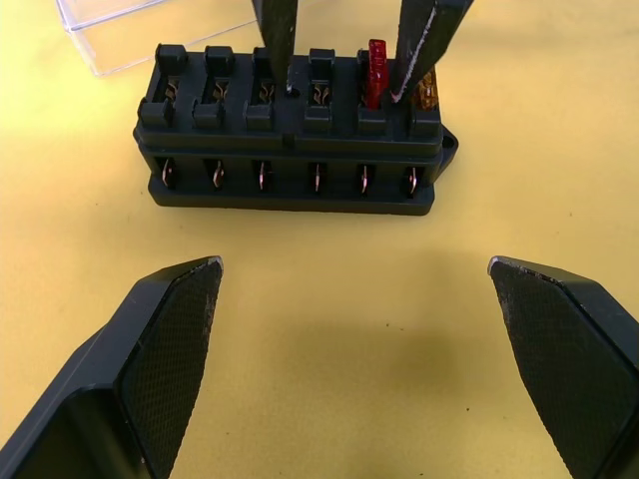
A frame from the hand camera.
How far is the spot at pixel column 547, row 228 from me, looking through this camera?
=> about 4.8 inches
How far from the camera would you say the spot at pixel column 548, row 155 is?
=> about 5.2 inches
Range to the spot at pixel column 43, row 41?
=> about 6.5 inches
